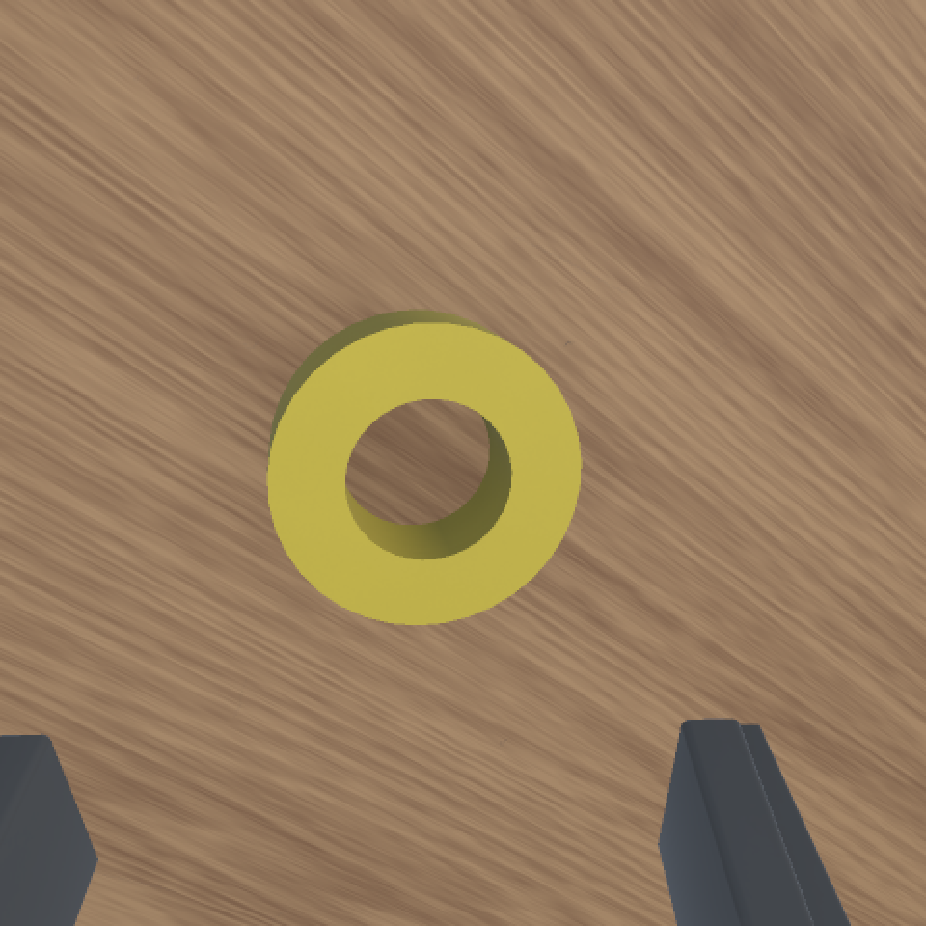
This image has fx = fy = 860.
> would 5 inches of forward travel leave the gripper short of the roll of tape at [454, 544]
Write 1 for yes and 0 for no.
0
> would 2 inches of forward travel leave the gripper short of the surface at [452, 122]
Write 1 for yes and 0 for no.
1
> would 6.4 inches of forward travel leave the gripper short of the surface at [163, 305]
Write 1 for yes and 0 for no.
0
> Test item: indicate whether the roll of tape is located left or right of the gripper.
Right.
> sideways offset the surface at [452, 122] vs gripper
Right: 0.4 inches.
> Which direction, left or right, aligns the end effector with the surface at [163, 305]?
Left.
